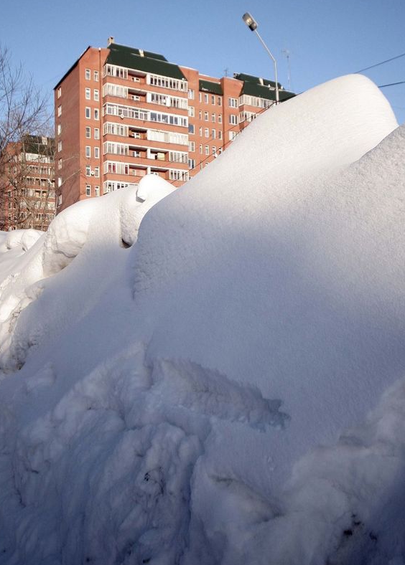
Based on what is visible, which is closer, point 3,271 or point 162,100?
point 3,271

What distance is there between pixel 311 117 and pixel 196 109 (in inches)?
1875

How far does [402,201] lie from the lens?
301 centimetres

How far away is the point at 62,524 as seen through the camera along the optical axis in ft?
9.92

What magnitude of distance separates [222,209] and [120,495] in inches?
107

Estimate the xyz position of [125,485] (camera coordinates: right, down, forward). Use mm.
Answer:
(-502, 1320, 2842)

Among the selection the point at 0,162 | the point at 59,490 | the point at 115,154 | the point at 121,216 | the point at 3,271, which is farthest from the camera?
the point at 115,154

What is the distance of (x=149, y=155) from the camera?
4245 centimetres

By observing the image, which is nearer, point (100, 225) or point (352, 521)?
point (352, 521)

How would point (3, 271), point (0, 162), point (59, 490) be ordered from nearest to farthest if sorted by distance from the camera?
point (59, 490)
point (3, 271)
point (0, 162)

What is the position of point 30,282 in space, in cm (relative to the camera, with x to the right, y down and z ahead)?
(-286, 0, 726)

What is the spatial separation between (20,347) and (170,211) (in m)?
2.79

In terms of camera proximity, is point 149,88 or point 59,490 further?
point 149,88

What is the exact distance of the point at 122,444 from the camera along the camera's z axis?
302 cm

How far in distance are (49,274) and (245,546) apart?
6.06 meters

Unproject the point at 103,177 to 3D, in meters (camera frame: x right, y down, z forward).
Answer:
(-9.03, -9.65, 39.72)

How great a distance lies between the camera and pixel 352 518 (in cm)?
212

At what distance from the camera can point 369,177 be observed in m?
3.31

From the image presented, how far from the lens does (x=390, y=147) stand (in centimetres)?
328

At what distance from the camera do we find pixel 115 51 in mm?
41530

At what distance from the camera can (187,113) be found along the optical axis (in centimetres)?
4464

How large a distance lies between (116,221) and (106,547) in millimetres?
4598

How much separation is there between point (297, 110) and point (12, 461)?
4698 mm
